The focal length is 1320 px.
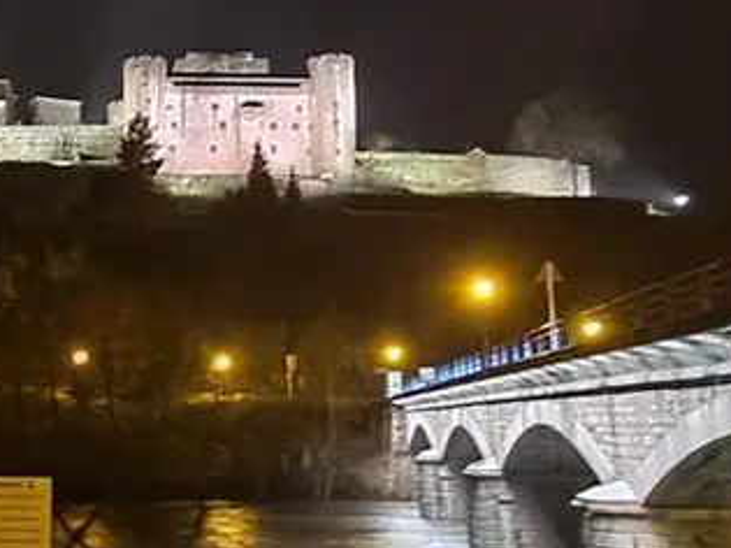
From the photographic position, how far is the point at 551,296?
44.5 m

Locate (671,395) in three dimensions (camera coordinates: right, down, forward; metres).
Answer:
(5.67, 2.34, 27.51)

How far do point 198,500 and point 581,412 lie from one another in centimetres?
4850

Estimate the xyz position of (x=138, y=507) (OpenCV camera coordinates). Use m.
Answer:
(-12.71, 13.13, 73.27)

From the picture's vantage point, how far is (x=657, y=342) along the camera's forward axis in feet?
82.8

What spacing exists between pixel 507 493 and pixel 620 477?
64.0ft

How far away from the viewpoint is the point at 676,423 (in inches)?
1060

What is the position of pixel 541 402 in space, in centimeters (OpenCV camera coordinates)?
(480, 369, 4007)

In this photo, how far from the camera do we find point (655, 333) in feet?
82.4

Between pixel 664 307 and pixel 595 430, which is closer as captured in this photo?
pixel 664 307

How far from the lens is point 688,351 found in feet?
82.9

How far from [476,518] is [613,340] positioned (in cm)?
2417

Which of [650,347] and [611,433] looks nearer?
[650,347]

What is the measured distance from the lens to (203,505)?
77.3 m

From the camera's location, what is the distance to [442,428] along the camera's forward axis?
210 ft

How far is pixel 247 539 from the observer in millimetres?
57739

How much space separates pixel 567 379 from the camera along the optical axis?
35537 millimetres

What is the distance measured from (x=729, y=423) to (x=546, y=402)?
1581cm

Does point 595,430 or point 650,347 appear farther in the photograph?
point 595,430

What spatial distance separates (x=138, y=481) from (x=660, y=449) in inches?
2190

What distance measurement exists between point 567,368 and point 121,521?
117ft
